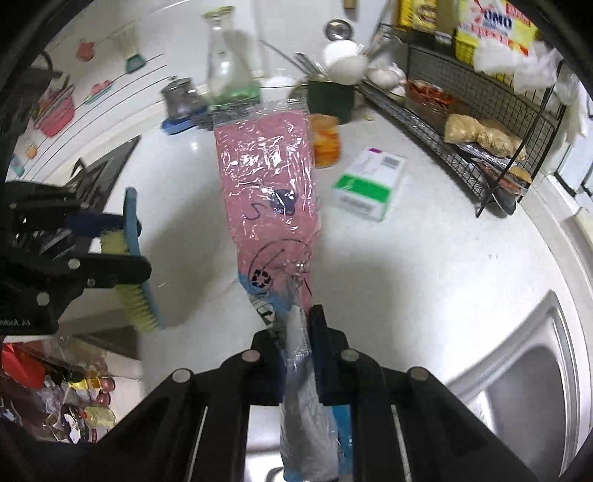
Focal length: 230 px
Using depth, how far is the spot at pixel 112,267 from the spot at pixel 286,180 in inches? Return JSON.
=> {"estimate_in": 4.1}
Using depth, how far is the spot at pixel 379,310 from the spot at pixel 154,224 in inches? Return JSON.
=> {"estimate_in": 12.7}
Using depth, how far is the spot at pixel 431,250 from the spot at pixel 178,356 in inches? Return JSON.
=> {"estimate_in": 11.6}
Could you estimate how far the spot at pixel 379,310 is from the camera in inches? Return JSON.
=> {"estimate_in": 7.8}
